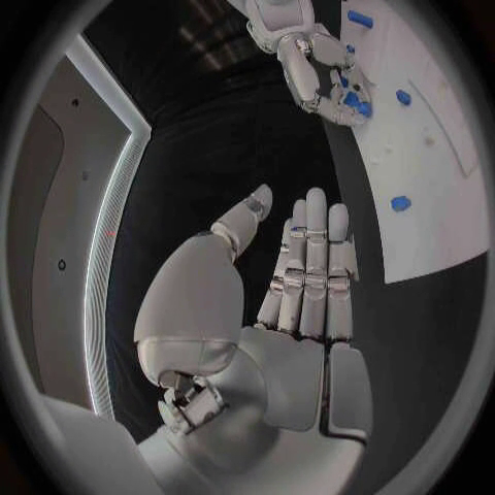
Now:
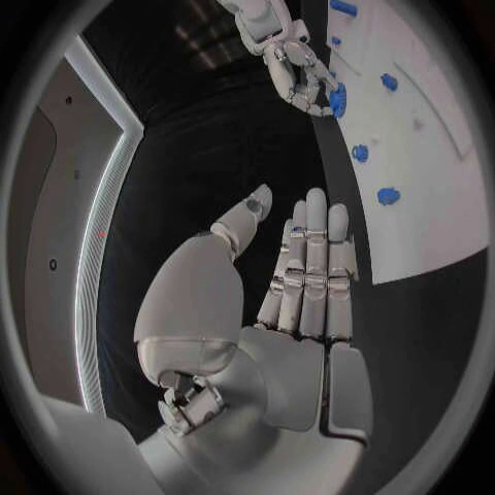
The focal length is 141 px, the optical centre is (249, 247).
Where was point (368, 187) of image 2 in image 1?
[382, 194]
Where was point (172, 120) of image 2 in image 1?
[180, 121]
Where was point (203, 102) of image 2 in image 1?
[211, 103]
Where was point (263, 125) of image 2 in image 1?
[272, 126]
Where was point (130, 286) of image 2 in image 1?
[139, 286]
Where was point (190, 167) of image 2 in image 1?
[199, 168]
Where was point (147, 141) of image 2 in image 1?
[155, 143]
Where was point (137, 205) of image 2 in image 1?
[146, 206]
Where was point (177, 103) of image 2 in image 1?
[185, 104]
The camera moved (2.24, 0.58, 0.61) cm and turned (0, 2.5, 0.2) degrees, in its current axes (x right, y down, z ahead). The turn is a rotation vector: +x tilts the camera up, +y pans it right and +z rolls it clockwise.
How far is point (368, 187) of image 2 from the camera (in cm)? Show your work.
Same point in image 1: (382, 194)
Lens distortion: too large to triangulate
Depth ≈ 16.6 cm
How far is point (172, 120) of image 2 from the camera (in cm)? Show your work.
Same point in image 1: (180, 121)
Lens distortion: too large to triangulate
Depth ≈ 117.0 cm
